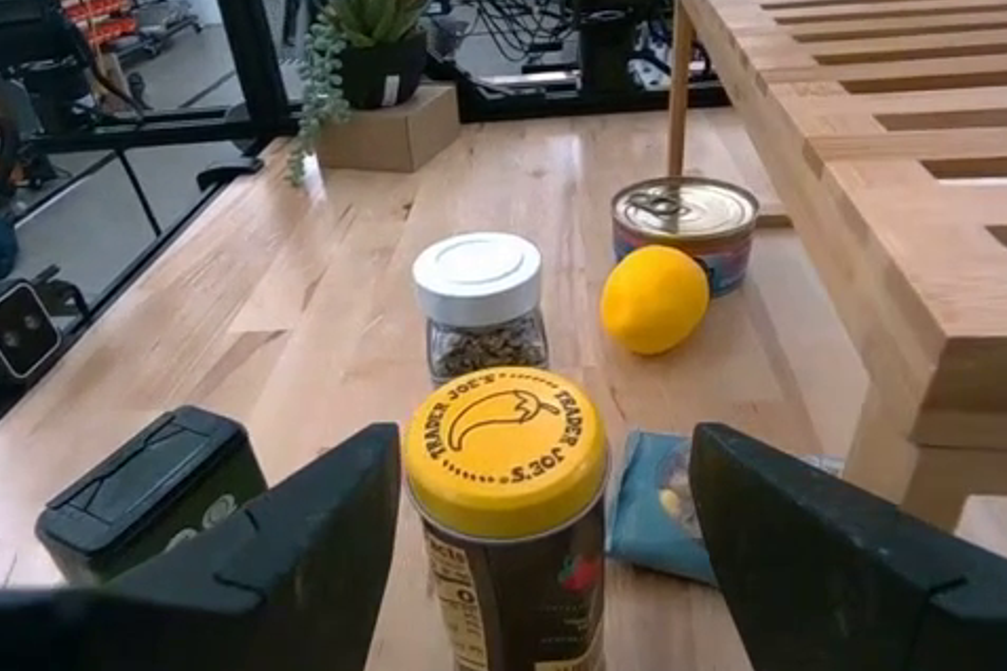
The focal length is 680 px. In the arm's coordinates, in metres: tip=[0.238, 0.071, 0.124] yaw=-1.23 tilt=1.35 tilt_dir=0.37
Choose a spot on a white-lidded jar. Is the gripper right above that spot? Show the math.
White-lidded jar: at (478, 300)
Spot straight below the gripper: below the picture
Offset right in the picture ≈ -0.017 m
Offset up in the picture ≈ 0.112 m
Picture right, in the arm's axes = (cos(yaw), sin(yaw)) = (cos(-1.23), sin(-1.23)) = (0.334, -0.942)
Picture up, in the arm's axes = (-sin(yaw), cos(yaw)) = (0.942, 0.334)
Move = offset right × picture right + offset up × picture up = -0.017 × (0.334, -0.942) + 0.112 × (0.942, 0.334) = (0.100, 0.053) m
Target = tip + move = (0.238, 0.071) + (0.100, 0.053) = (0.338, 0.124) m
Distance to move = √(0.100² + 0.053²) = 0.113 m
Lined up (within 0.02 m)? 0.113 ≥ 0.02, so no
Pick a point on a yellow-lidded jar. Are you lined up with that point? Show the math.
Yellow-lidded jar: at (501, 534)
Spot straight below the gripper: below the picture
Offset right in the picture ≈ -0.012 m
Offset up in the picture ≈ 0.023 m
Picture right, in the arm's axes = (cos(yaw), sin(yaw)) = (cos(-1.23), sin(-1.23)) = (0.334, -0.942)
Picture up, in the arm's axes = (-sin(yaw), cos(yaw)) = (0.942, 0.334)
Move = offset right × picture right + offset up × picture up = -0.012 × (0.334, -0.942) + 0.023 × (0.942, 0.334) = (0.018, 0.019) m
Target = tip + move = (0.238, 0.071) + (0.018, 0.019) = (0.256, 0.090) m
Distance to move = √(0.018² + 0.019²) = 0.026 m
Lined up (within 0.02 m)? 0.026 ≥ 0.02, so no
